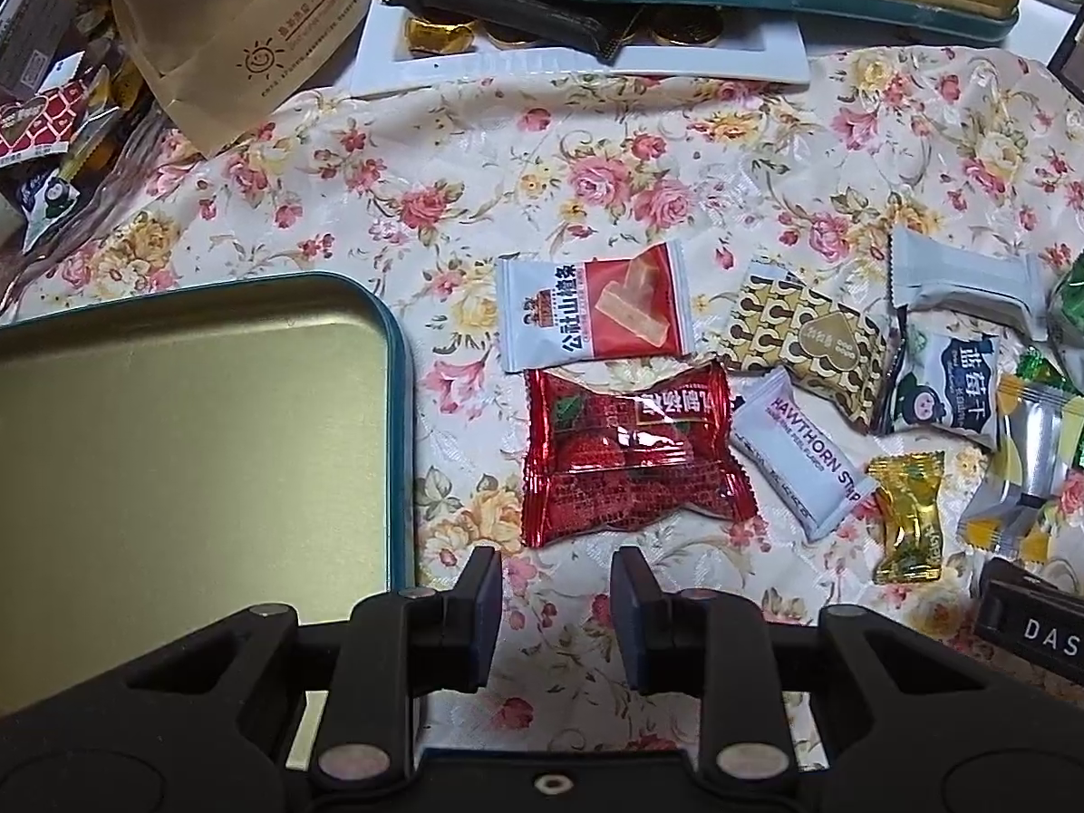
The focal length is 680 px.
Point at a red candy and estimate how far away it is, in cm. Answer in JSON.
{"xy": [606, 462], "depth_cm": 23.6}
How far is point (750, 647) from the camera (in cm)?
8.4
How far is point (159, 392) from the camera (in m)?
0.279
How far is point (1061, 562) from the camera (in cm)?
23.3
